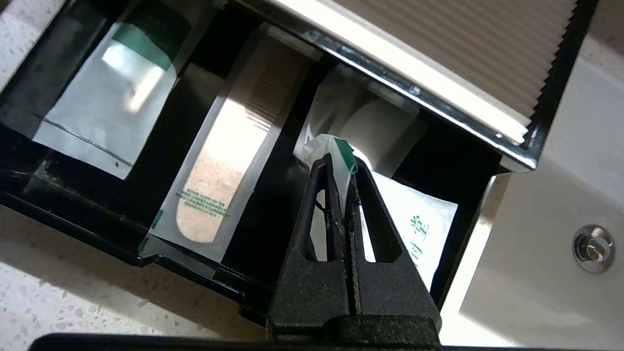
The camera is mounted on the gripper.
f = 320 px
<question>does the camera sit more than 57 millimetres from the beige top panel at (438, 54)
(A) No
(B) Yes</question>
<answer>(B) Yes</answer>
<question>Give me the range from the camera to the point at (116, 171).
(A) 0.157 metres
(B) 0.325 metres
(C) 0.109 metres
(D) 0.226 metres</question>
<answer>(A) 0.157 metres</answer>
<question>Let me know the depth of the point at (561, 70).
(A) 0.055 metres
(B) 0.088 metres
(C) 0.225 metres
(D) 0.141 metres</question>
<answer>(D) 0.141 metres</answer>
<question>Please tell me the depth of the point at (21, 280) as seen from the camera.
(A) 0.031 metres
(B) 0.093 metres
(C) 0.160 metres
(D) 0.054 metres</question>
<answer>(C) 0.160 metres</answer>
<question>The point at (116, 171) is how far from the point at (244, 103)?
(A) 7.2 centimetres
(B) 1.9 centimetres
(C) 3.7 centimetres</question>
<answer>(A) 7.2 centimetres</answer>
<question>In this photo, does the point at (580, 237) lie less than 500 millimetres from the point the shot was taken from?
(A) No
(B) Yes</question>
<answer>(B) Yes</answer>
